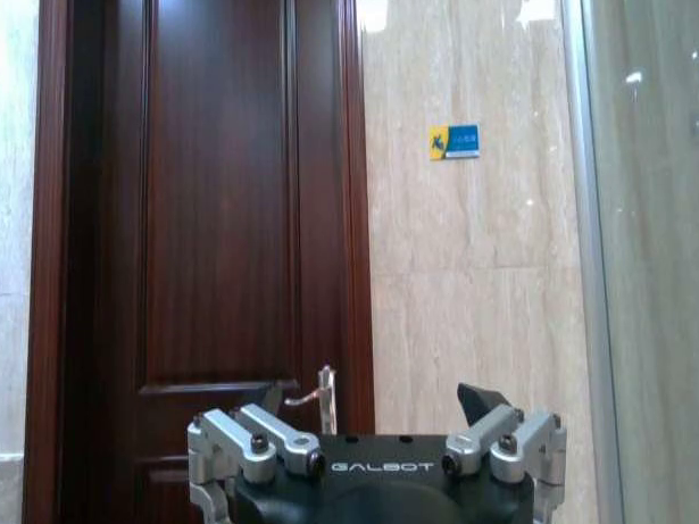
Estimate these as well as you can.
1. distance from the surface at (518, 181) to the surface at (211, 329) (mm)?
808mm
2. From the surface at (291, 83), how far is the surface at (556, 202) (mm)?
The distance is about 716mm.
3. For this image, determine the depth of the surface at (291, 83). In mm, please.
Maybe 1026mm.
